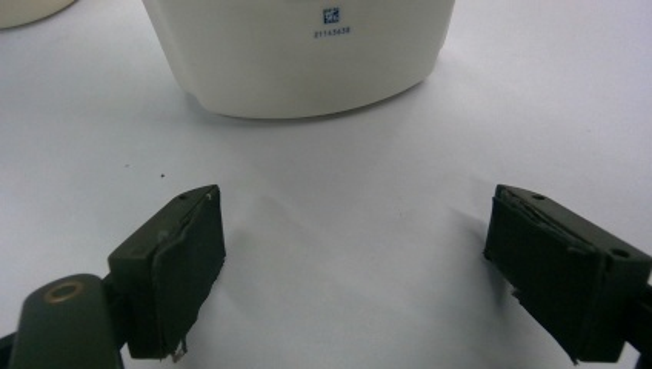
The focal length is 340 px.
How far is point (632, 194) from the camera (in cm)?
10.9
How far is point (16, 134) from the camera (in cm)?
12.3
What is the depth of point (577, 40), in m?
0.142
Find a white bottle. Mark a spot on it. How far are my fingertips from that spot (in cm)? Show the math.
Where the fingertips would meet: at (351, 203), depth ≈ 11.2 cm
White bottle: at (272, 57), depth ≈ 9.8 cm
Ahead = object depth - fingertip depth = 9.8 - 11.2 = -1.4 cm
Right of the fingertips ≈ -2.4 cm
Down from the fingertips ≈ -4.4 cm
Distance = √(ahead² + right² + down²) = √((-1.4)² + (-2.4)² + (-4.4)²) = 5.2 cm
